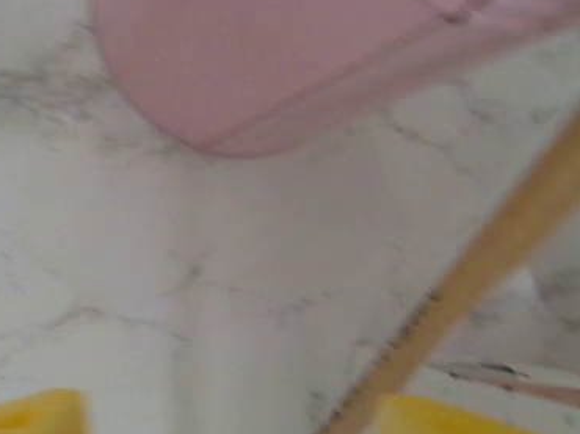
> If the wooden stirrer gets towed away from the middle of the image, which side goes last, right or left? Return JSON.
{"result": "left"}
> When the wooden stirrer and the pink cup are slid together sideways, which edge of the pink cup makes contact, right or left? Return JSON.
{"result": "right"}
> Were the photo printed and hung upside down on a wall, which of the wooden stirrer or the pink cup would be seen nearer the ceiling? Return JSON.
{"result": "the wooden stirrer"}
